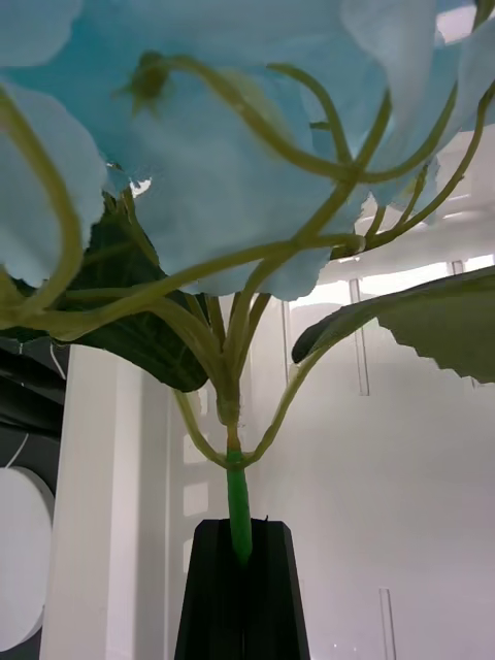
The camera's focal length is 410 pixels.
The depth of point (354, 446) is 24.2 cm.
A straight line from point (385, 578) to point (347, 349) would be 13.0 cm long.
Point (354, 446) and point (392, 433) are 2.3 cm apart.
Going straight from point (296, 422) to point (338, 653) covers 12.7 cm.
Point (309, 635) sits 23.0 cm from the camera.
